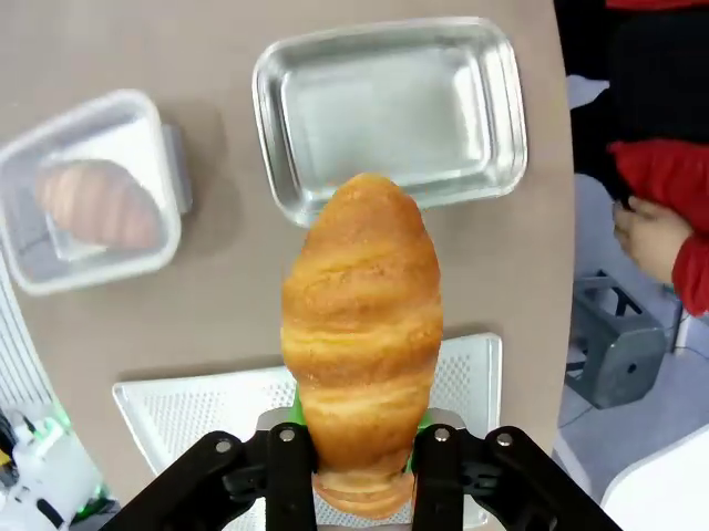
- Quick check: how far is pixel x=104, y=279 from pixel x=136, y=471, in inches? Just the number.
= 11.9
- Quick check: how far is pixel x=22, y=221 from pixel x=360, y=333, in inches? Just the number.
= 14.2
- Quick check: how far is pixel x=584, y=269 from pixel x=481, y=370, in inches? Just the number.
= 47.2
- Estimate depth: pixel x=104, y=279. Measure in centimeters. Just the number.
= 27.4
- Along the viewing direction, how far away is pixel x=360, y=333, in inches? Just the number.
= 4.0
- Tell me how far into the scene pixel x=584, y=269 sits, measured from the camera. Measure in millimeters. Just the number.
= 1332
